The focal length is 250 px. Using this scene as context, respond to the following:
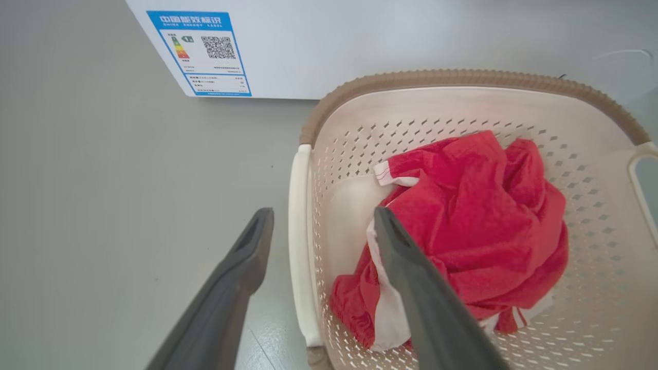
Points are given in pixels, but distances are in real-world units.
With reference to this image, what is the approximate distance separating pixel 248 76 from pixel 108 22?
0.313 m

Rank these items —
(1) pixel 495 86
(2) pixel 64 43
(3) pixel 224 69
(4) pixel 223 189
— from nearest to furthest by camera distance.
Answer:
(1) pixel 495 86, (3) pixel 224 69, (4) pixel 223 189, (2) pixel 64 43

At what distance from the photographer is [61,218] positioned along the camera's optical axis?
27.9 cm

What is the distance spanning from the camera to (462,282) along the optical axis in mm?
206

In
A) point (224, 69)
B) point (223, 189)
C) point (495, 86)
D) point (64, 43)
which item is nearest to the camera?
point (495, 86)

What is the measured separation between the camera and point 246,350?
0.249 meters

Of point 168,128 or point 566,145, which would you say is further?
point 168,128

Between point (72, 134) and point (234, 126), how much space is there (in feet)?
0.678

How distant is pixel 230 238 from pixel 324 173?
13.7 cm

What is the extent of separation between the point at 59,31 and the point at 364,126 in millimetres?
496

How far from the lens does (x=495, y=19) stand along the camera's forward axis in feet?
0.647

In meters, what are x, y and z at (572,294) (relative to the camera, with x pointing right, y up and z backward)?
(0.238, -0.113, -0.232)

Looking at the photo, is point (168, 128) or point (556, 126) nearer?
point (556, 126)

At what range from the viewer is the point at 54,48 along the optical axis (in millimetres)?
350

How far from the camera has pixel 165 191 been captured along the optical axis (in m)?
0.298

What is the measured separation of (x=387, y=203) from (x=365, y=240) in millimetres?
47

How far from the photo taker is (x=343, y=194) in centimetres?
29.3

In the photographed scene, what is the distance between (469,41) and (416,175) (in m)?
0.131

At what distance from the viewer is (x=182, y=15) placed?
0.198 meters

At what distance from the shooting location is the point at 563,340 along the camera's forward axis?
0.209 metres

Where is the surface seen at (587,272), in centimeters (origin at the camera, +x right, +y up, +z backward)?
(24.2, -8.8, -22.2)

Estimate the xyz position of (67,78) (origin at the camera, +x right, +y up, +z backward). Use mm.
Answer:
(-364, 139, -335)

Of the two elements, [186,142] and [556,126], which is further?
[186,142]
